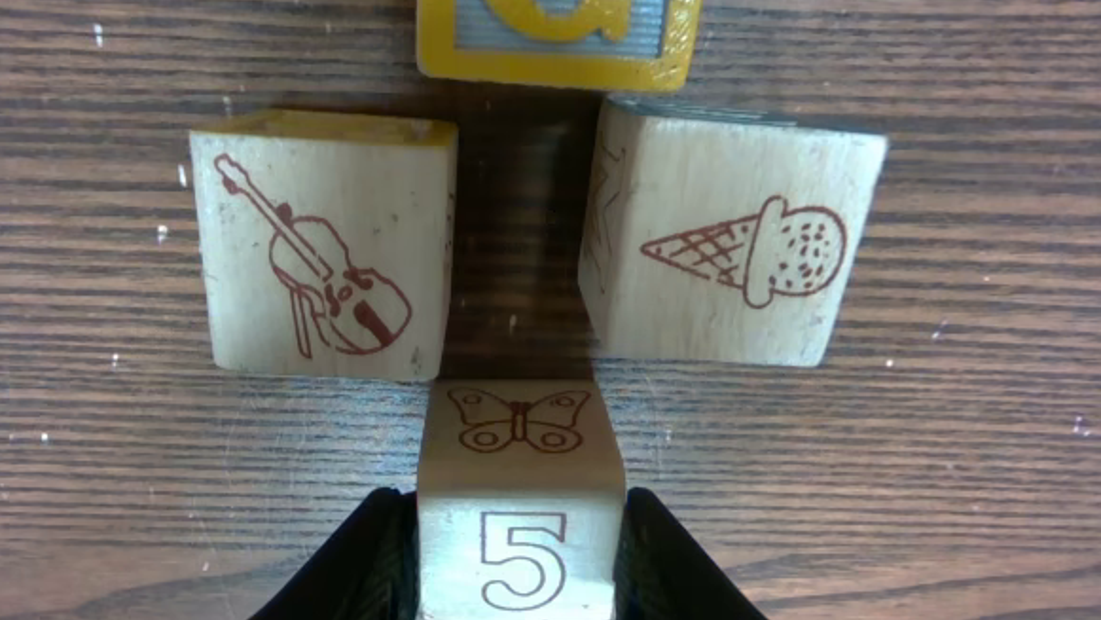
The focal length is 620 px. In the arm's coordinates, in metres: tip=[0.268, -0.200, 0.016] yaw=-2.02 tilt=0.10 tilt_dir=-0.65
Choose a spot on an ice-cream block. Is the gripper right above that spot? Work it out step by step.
Ice-cream block: at (732, 190)
Going straight down, the gripper lands at: (490, 524)
Offset right in the picture: about 0.028 m
Offset up in the picture: about 0.052 m
Picture right, in the arm's axes = (cos(yaw), sin(yaw)) = (cos(-2.02), sin(-2.02)) = (-0.434, -0.901)
Picture up, in the arm's axes = (-sin(yaw), cos(yaw)) = (0.901, -0.434)
Move = offset right * picture right + offset up * picture up = 0.028 * (-0.434, -0.901) + 0.052 * (0.901, -0.434) = (0.035, -0.048) m
New position = tip + move = (0.268, -0.200) + (0.035, -0.048) = (0.303, -0.248) m
Length of the move = sqrt(0.035^2 + (-0.048)^2) = 0.059 m
Lined up (within 0.02 m)? 0.059 >= 0.02, so no
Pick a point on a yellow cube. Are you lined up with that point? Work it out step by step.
Yellow cube: at (529, 23)
Going straight down, the gripper lands at: (490, 524)
Offset right in the picture: about 0.004 m
Offset up in the picture: about 0.071 m
Picture right, in the arm's axes = (cos(yaw), sin(yaw)) = (cos(-2.02), sin(-2.02)) = (-0.434, -0.901)
Picture up, in the arm's axes = (-sin(yaw), cos(yaw)) = (0.901, -0.434)
Move = offset right * picture right + offset up * picture up = 0.004 * (-0.434, -0.901) + 0.071 * (0.901, -0.434) = (0.062, -0.034) m
New position = tip + move = (0.268, -0.200) + (0.062, -0.034) = (0.330, -0.234) m
Length of the move = sqrt(0.062^2 + (-0.034)^2) = 0.071 m
Lined up (within 0.02 m)? 0.071 >= 0.02, so no
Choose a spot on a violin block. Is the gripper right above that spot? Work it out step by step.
Violin block: at (324, 184)
Going straight down, the gripper lands at: (490, 524)
Offset right in the picture: about -0.019 m
Offset up in the picture: about 0.053 m
Picture right, in the arm's axes = (cos(yaw), sin(yaw)) = (cos(-2.02), sin(-2.02)) = (-0.434, -0.901)
Picture up, in the arm's axes = (-sin(yaw), cos(yaw)) = (0.901, -0.434)
Move = offset right * picture right + offset up * picture up = -0.019 * (-0.434, -0.901) + 0.053 * (0.901, -0.434) = (0.056, -0.006) m
New position = tip + move = (0.268, -0.200) + (0.056, -0.006) = (0.324, -0.206) m
Length of the move = sqrt(0.056^2 + (-0.006)^2) = 0.056 m
Lined up (within 0.02 m)? 0.056 >= 0.02, so no
